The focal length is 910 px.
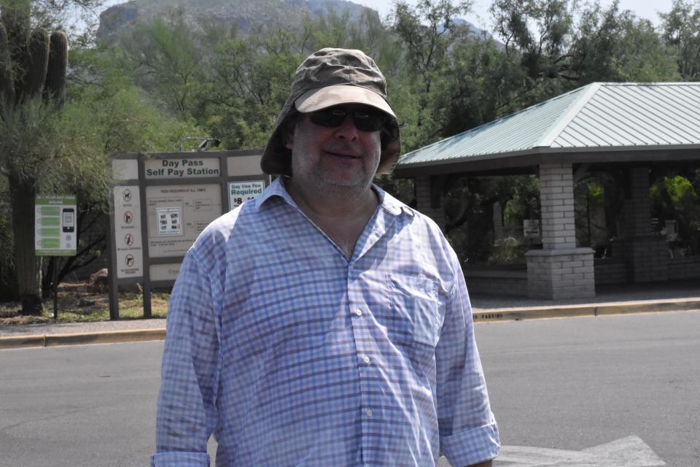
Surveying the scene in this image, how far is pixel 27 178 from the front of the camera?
15.1m

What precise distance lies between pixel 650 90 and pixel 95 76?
519 inches

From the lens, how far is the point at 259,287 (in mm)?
2246

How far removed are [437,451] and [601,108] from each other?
17.2 m

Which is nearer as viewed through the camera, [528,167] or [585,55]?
[528,167]

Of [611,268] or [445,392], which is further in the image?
[611,268]

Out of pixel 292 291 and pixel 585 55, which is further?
pixel 585 55

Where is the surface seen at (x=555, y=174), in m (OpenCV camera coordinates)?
(3.76, -1.09, 16.72)

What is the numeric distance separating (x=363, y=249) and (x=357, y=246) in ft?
0.05

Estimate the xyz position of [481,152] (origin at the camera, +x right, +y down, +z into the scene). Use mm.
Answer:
(2536, -1552, 17625)

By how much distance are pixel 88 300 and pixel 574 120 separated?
416 inches

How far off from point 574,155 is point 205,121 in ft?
60.2

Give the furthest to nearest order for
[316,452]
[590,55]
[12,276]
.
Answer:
[590,55]
[12,276]
[316,452]

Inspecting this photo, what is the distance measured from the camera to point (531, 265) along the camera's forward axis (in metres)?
17.2

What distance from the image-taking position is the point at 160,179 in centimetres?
1581

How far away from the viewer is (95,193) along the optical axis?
15242 millimetres

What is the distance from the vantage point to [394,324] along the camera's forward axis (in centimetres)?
228

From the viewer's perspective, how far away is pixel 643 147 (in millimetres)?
16547

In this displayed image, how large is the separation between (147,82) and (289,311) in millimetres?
46006

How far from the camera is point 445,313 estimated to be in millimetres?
2477

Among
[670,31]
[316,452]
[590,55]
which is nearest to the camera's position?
[316,452]

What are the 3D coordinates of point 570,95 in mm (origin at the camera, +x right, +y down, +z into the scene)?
(4887, -3045, 20266)

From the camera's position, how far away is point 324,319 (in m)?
2.23
